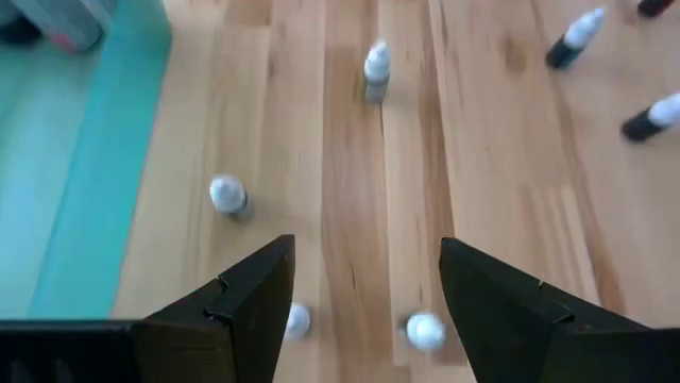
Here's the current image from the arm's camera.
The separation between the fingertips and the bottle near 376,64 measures 15 centimeters.
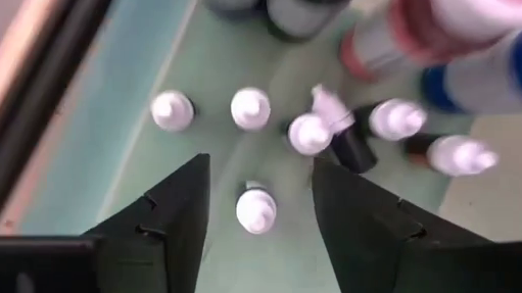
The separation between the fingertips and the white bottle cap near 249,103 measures 4 centimeters.
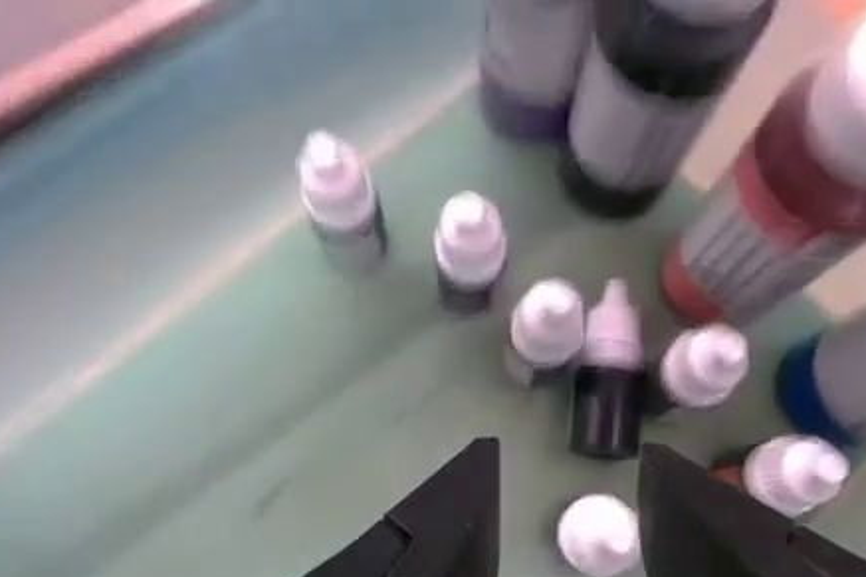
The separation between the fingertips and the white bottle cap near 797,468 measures 6 centimeters.
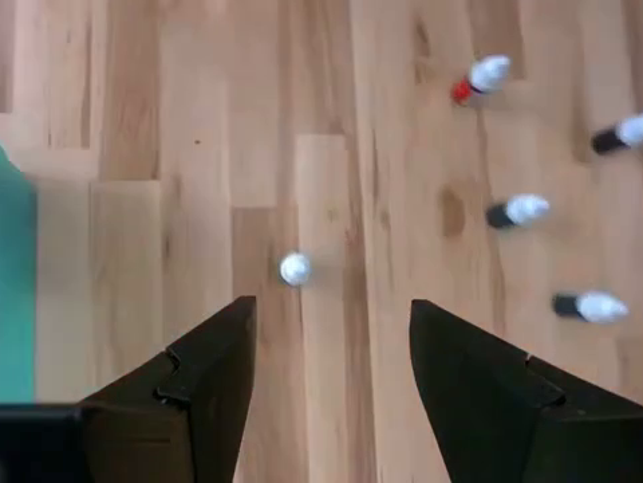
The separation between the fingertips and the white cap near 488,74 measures 23 centimeters.
